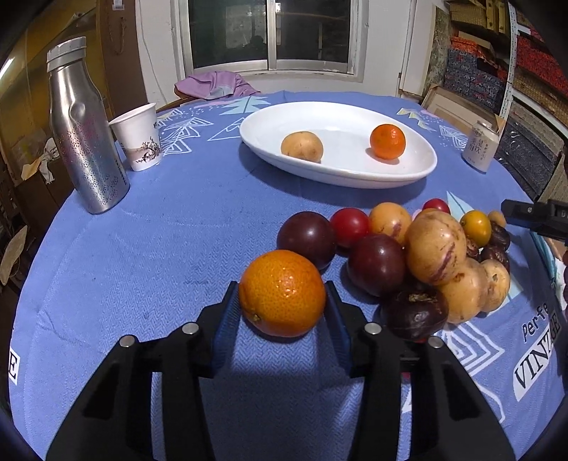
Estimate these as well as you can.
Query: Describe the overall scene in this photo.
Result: A table covered with a blue cloth holds a pile of round fruits and vegetables, a white oval dish, a metal bottle and a paper cup. Black gripper fingers reach in from the bottom edge on either side of an orange fruit. Behind the table there is a window, with shelves of stacked goods on the right.
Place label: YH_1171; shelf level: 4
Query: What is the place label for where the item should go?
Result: The place label is YH_1171.
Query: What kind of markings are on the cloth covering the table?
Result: White line drawings and lettering
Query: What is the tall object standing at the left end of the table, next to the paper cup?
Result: A silver metal bottle
Query: I'm curious how wide the big orange near <282, 293> is. (in cm) Return JSON.
Result: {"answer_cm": 5}
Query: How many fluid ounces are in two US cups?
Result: There are 16 US fluid ounces in two US cups.
